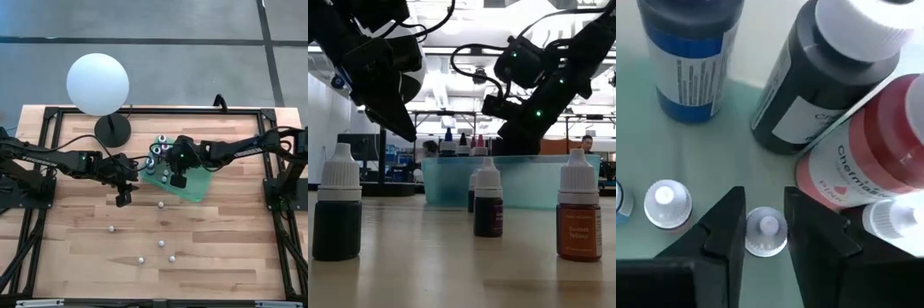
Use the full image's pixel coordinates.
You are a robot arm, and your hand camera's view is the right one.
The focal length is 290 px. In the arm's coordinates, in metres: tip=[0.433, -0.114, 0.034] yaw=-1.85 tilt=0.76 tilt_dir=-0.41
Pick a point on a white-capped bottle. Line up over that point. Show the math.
White-capped bottle: pixel (763, 232)
Where the gripper would land: (748, 216)
Offset right in the picture ≈ -0.002 m
Offset up in the picture ≈ -0.013 m
Picture right, in the arm's axes = (cos(yaw), sin(yaw)) = (cos(-1.85), sin(-1.85)) = (-0.276, -0.961)
Picture up, in the arm's axes = (-sin(yaw), cos(yaw)) = (0.961, -0.276)
Move = offset right × picture right + offset up × picture up = -0.002 × (-0.276, -0.961) + (-0.013) × (0.961, -0.276) = (-0.012, 0.006) m
New position = tip + move = (0.433, -0.114) + (-0.012, 0.006) = (0.421, -0.108) m
Distance to move = √((-0.012)² + 0.006²) = 0.013 m
Lined up already (within 0.02 m)? 0.013 < 0.02, so yes
